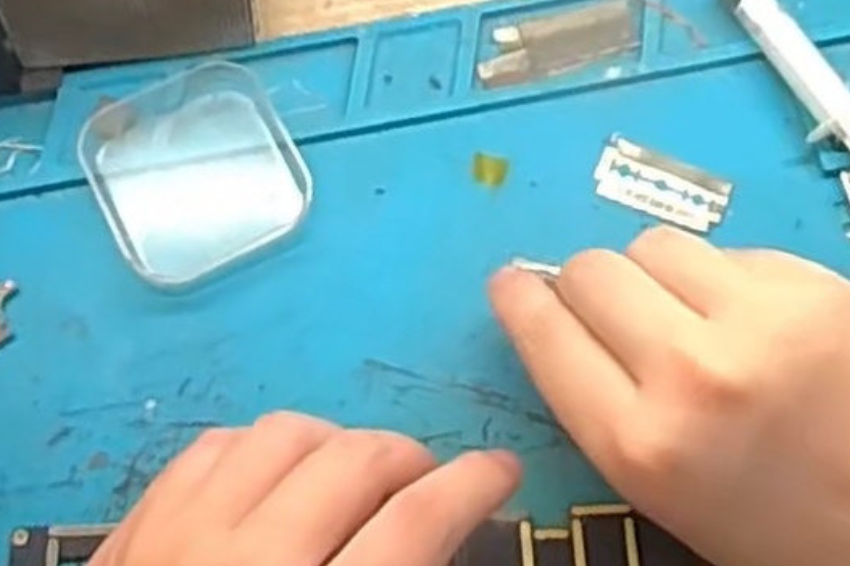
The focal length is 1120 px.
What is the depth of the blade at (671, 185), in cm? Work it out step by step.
Endpoints: (596, 163), (726, 215)
Physical span ≈ 4.5 cm
Span in the image = √((726 − 596)² + (215 − 163)²) = 140 px
Depth = focal length × physical span / span in the image = 1120 × 4.5 / 140 = 36.0 cm
